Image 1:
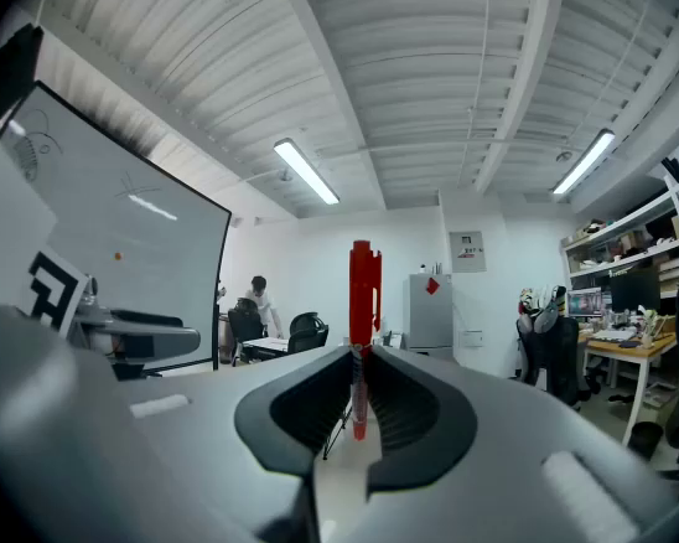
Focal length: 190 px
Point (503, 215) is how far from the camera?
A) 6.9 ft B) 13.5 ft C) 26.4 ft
A
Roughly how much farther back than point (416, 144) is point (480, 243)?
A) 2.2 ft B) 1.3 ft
A
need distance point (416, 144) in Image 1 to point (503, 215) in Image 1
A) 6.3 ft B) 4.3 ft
A
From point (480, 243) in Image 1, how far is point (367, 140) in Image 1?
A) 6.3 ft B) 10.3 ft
A
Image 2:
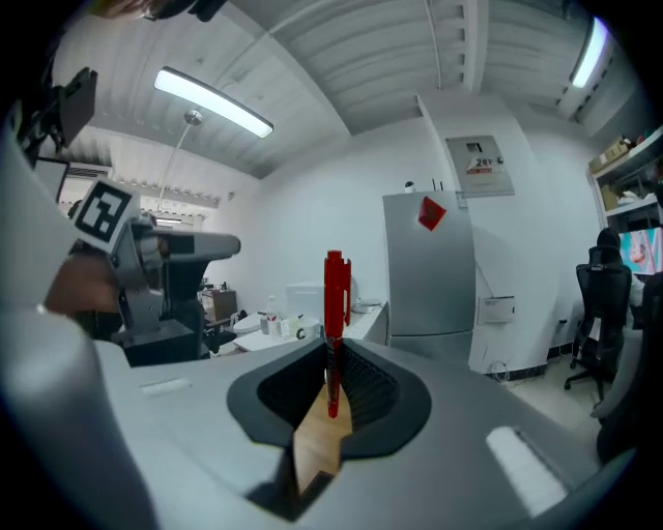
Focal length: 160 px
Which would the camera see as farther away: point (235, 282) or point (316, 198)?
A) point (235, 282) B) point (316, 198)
A
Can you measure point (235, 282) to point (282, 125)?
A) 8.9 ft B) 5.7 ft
A
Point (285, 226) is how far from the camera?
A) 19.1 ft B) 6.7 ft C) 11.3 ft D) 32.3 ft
B
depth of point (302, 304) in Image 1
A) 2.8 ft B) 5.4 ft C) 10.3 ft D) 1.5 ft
C
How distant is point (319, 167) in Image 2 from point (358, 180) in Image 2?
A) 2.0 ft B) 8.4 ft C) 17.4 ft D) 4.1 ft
A
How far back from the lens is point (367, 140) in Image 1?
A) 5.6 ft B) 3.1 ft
A
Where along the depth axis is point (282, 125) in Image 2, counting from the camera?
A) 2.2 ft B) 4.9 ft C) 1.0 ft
B
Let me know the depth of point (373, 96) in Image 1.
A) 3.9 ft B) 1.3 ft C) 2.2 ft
A
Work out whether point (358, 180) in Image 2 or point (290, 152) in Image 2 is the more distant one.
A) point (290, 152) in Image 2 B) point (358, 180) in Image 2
A
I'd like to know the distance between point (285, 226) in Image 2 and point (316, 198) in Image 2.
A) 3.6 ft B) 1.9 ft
B
